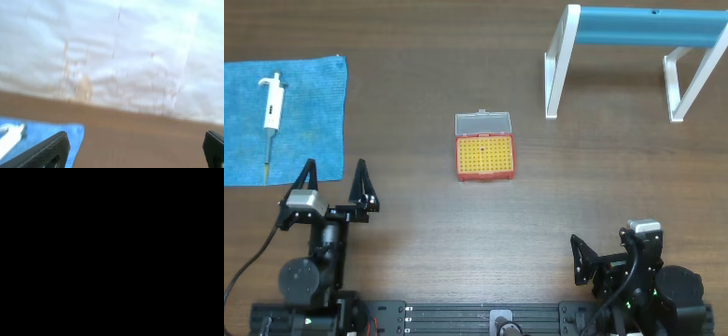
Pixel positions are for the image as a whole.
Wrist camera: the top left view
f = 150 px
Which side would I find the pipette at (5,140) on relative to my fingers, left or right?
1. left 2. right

1. left

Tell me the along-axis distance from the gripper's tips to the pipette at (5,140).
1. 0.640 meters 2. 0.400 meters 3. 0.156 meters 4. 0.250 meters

3. 0.156 meters

